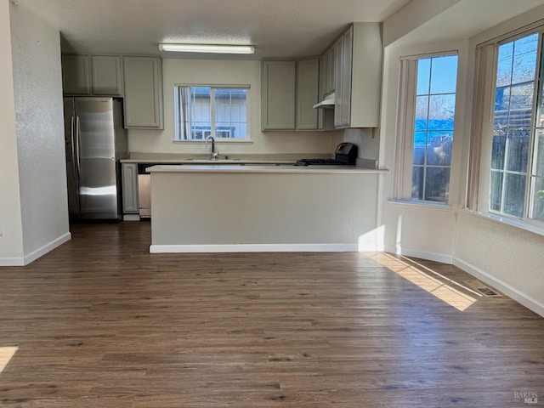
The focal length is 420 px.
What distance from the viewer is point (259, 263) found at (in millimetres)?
4113

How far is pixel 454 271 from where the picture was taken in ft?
12.7

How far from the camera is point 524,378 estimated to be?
210cm

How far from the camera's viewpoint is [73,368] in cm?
215

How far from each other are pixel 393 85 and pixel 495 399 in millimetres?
3238

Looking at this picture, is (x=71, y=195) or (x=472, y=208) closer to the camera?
(x=472, y=208)

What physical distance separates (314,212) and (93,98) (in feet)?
11.5

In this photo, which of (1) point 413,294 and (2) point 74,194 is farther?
(2) point 74,194

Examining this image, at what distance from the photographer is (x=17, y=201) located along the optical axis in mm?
3900

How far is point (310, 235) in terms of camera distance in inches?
180

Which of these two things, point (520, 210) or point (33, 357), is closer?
point (33, 357)

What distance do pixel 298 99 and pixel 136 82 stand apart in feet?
7.83

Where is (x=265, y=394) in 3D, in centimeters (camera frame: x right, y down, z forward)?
(-3, 88, 195)

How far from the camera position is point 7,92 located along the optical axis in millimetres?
3758

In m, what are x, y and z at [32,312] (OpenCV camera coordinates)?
(-1.62, 0.73, 2.87)

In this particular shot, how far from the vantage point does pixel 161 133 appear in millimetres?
6641

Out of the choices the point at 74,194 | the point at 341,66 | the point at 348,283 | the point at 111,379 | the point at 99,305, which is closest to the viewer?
the point at 111,379

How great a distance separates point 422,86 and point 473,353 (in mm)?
2759

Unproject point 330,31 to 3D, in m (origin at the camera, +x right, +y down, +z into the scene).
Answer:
(0.65, -1.93, 4.74)

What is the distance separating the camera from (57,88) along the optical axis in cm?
469

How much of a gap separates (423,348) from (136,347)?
1.62 meters

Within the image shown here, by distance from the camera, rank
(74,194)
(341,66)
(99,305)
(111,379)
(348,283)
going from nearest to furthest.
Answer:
(111,379), (99,305), (348,283), (341,66), (74,194)

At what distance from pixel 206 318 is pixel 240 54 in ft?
14.1
